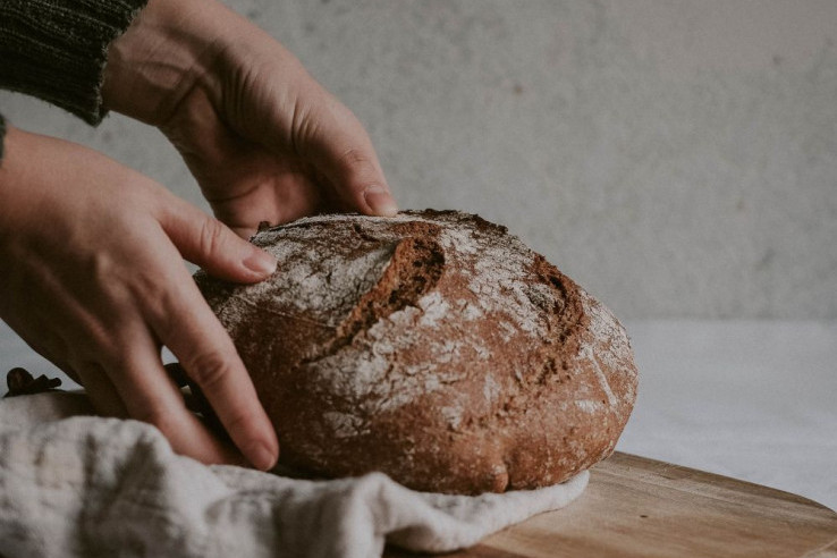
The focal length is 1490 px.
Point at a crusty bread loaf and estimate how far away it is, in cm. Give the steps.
Location: (427, 353)
Opposite edges: (199, 285), (631, 404)
Size in pixels = sqrt((631 - 199)^2 + (404 - 285)^2) = 448 px
Real size ≈ 18.0 cm
Distance = focal length * real size / size in pixels = 1490 * 18.0 / 448 = 59.9 cm
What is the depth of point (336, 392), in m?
0.579
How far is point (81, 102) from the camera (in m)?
0.725
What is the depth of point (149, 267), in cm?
57.1
